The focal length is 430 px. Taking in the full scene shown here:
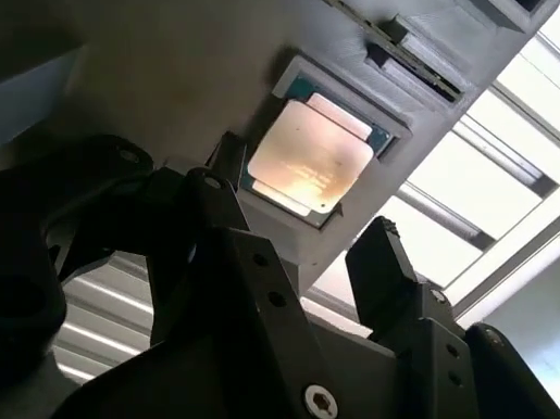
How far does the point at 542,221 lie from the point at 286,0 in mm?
168

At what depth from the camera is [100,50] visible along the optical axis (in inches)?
6.61

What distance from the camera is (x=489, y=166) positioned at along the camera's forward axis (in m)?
0.201

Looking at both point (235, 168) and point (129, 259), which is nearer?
point (235, 168)

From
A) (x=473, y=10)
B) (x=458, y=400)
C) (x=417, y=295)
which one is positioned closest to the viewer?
(x=458, y=400)

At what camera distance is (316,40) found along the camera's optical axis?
0.544 ft

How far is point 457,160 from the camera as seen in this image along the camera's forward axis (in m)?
0.199

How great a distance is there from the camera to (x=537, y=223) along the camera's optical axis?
21.7 cm

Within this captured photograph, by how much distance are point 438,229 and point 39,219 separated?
190mm

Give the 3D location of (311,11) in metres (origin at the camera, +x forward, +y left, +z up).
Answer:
(0.160, -0.012, 0.074)

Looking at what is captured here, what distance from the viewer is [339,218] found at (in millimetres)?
197

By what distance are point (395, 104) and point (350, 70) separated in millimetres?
24

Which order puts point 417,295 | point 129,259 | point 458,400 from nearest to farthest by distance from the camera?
point 458,400 < point 417,295 < point 129,259

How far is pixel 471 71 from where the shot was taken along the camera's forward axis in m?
0.169

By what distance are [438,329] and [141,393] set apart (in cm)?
6.6

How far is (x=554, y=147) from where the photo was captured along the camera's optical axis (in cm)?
19.6

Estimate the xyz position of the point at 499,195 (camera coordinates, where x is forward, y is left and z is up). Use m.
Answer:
(0.210, -0.109, 0.007)

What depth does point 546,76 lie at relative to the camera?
0.179 metres

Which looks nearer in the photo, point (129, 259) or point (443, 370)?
point (443, 370)

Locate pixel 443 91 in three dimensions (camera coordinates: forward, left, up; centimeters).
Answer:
(15.2, -5.8, 4.2)

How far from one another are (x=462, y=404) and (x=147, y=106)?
157 millimetres

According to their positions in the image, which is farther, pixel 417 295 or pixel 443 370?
pixel 417 295

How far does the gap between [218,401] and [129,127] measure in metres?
0.145
